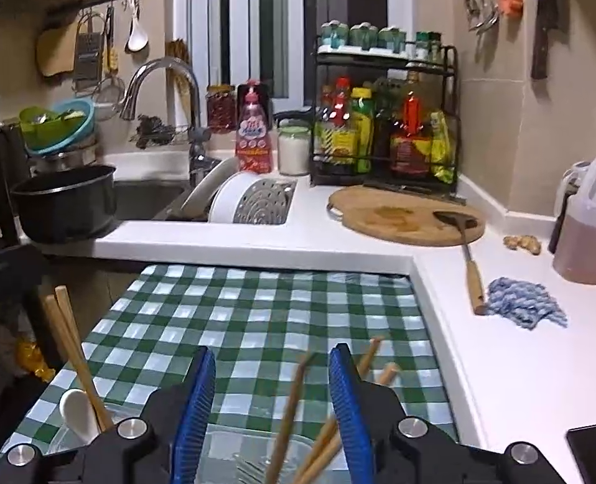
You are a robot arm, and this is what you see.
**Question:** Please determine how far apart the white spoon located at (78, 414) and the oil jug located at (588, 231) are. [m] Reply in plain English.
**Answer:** The vector from the white spoon located at (78, 414) to the oil jug located at (588, 231) has a length of 0.725 m.

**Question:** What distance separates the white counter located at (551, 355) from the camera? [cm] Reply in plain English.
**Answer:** From the lens, the white counter located at (551, 355) is about 38.4 cm away.

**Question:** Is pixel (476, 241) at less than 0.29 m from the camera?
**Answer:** no

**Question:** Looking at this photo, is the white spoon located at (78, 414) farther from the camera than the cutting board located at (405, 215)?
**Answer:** no

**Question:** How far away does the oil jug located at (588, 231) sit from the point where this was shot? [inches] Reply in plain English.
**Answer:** Relative to the camera, the oil jug located at (588, 231) sits at a depth of 20.4 in.

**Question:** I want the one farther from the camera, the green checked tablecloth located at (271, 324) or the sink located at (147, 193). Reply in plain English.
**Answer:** From the camera's viewpoint, the farther of the green checked tablecloth located at (271, 324) and the sink located at (147, 193) is the sink.

